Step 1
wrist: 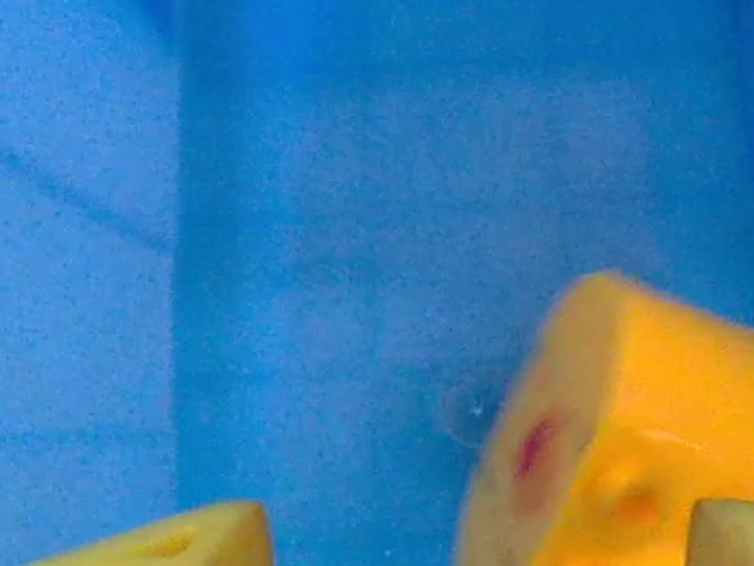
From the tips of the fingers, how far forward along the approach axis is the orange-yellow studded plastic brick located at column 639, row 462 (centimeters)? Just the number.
1.5

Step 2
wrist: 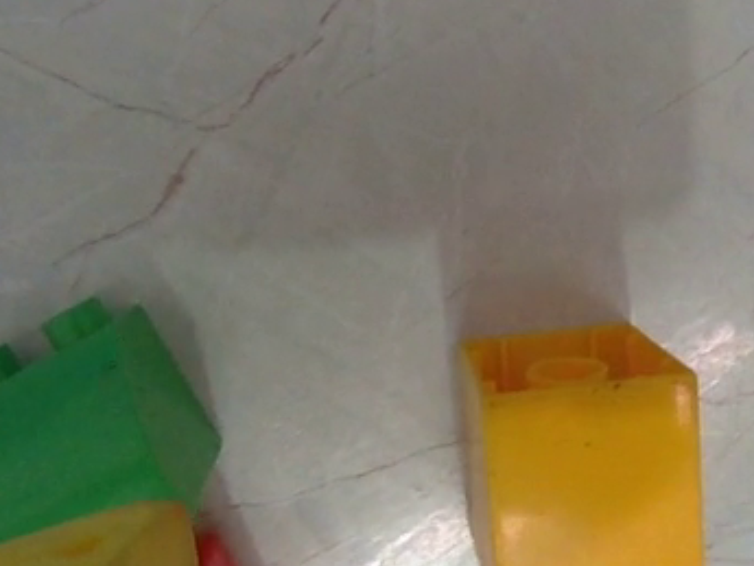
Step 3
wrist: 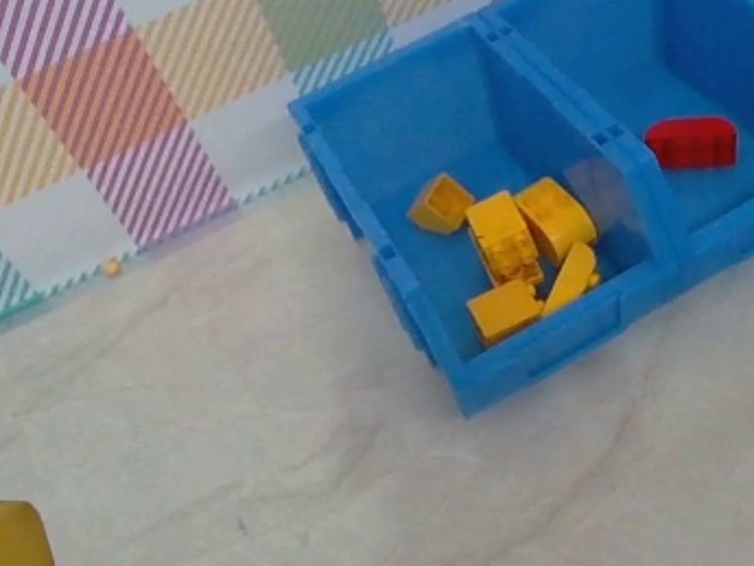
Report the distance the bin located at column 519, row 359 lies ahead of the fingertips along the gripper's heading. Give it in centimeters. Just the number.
33.6

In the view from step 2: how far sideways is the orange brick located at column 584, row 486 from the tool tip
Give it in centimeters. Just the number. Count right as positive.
1.6

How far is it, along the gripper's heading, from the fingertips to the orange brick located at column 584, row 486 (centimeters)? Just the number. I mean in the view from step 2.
2.6

